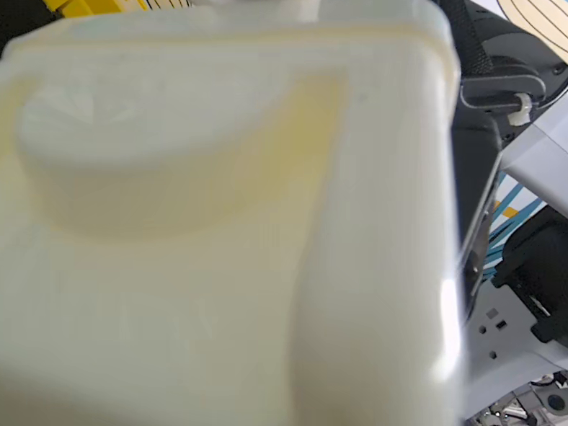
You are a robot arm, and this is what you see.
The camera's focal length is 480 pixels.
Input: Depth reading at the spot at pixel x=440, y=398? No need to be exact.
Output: 0.05 m
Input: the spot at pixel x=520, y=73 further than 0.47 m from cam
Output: No
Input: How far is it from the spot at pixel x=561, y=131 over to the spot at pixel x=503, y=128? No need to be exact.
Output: 0.05 m
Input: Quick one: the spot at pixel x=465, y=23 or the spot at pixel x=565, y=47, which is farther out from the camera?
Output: The spot at pixel x=565, y=47
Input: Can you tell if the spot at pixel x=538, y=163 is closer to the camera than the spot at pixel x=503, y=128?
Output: No
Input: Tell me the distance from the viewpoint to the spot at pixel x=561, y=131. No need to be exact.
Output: 0.30 m
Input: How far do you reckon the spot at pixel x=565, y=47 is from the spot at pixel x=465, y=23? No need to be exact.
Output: 0.56 m
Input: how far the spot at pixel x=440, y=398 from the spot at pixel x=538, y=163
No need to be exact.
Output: 0.29 m
